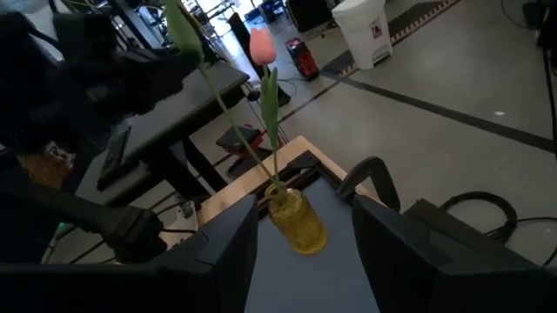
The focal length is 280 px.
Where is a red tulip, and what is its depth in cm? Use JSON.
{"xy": [262, 46], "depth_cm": 35.1}
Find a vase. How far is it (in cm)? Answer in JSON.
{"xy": [297, 221], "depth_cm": 41.9}
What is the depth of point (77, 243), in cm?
272.9
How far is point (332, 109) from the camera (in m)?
2.45
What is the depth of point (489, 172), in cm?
134.6
